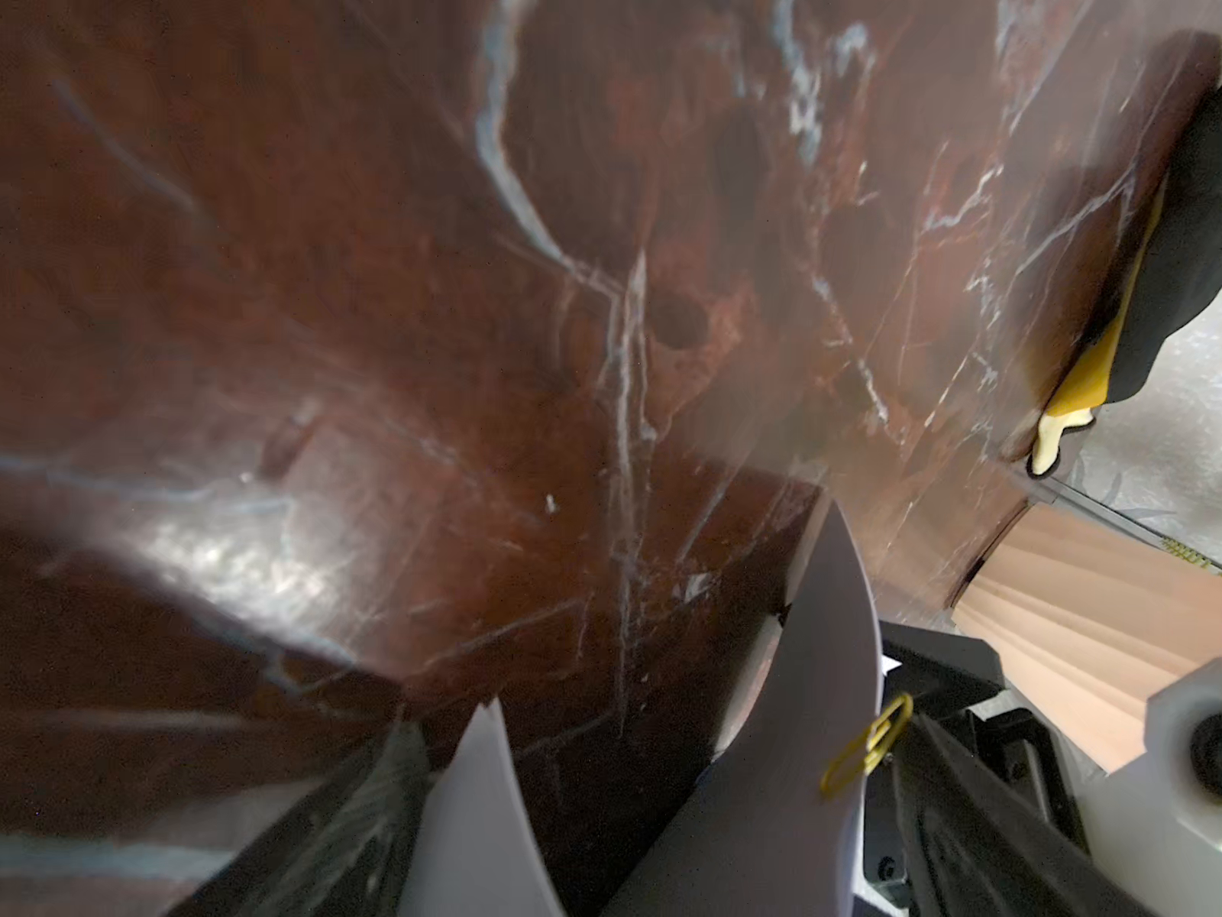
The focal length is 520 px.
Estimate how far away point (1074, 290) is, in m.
0.239
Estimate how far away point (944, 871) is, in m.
0.080
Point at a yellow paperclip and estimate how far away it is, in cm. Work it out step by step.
Location: (848, 775)
Opposite edges: (823, 794), (912, 705)
Size in the image = sqrt((912 - 823)^2 + (794 - 705)^2) = 126 px
Actual size ≈ 2.6 cm
Distance = focal length * actual size / size in the image = 520 * 2.6 / 126 = 10.7 cm
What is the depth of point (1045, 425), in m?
0.350
